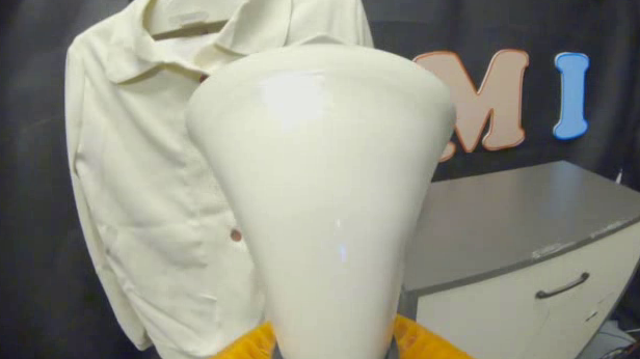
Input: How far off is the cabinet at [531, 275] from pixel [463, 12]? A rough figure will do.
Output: roughly 682 mm
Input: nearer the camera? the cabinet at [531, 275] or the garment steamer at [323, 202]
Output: the garment steamer
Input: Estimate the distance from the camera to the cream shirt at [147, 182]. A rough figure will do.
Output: roughly 366 mm
